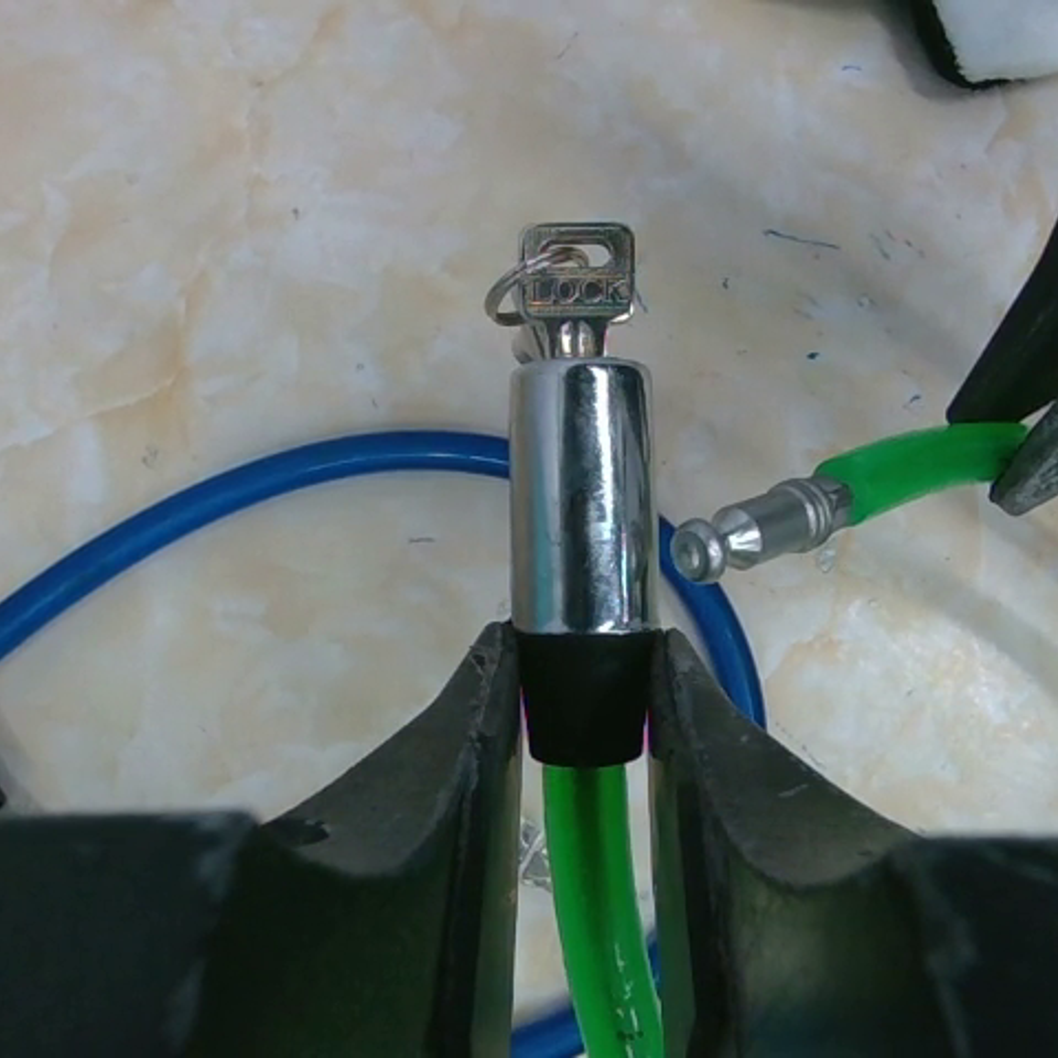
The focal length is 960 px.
Could you estimate how far the cylinder at column 583, row 512 is from the camera? I need it in m.
The cylinder at column 583, row 512 sits about 0.133 meters away.
How long is the cylinder at column 583, row 512 physically? I need it in m.
I make the cylinder at column 583, row 512 about 0.038 meters.
I need the width of the cylinder at column 583, row 512. I need it in m.
I'd put it at 0.020 meters.
